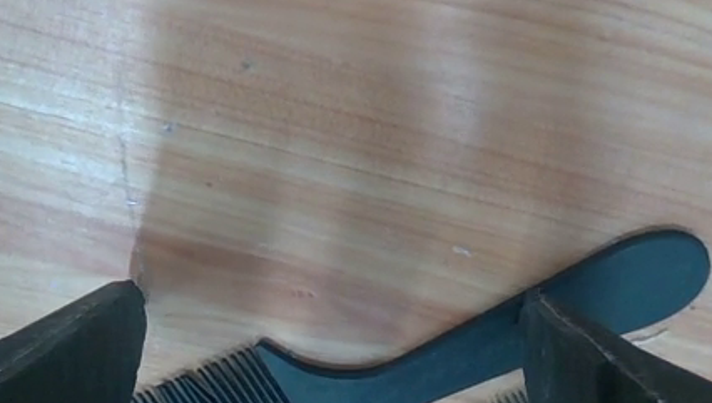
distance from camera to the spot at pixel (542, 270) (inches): 6
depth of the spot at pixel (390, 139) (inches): 5
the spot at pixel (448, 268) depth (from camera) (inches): 6
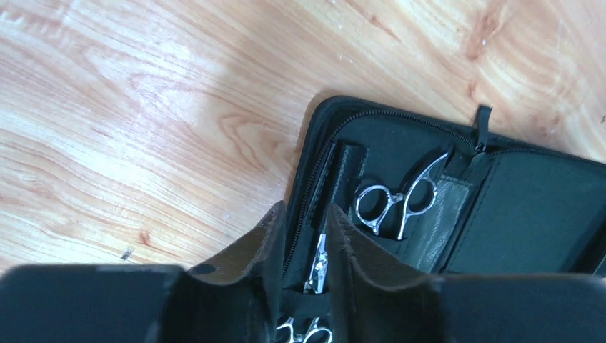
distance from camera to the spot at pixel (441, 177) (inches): 7
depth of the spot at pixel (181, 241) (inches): 7
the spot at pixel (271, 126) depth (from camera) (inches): 6
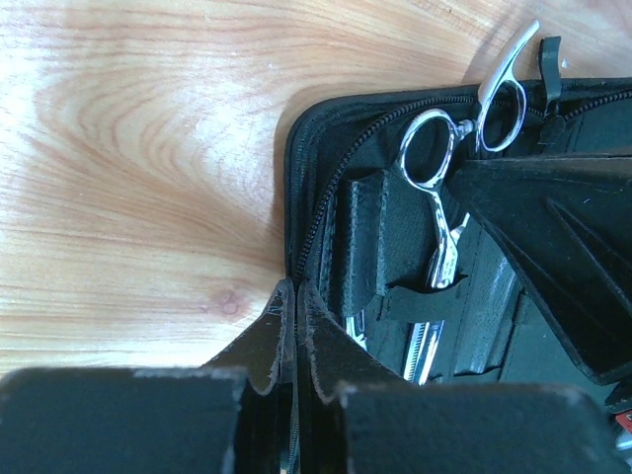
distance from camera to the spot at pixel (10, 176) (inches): 4
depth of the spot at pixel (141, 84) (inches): 4
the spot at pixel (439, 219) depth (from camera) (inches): 7
